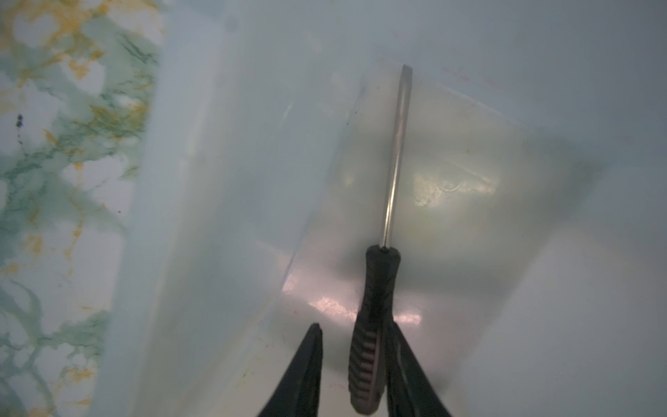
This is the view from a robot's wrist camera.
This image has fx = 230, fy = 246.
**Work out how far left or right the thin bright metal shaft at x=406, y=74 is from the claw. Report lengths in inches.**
Right 1.0 in

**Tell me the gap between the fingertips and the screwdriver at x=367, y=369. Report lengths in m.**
0.023 m

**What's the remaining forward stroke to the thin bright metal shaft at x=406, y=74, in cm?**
4.6 cm

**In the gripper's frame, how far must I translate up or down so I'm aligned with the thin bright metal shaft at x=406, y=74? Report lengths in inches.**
Up 3.5 in

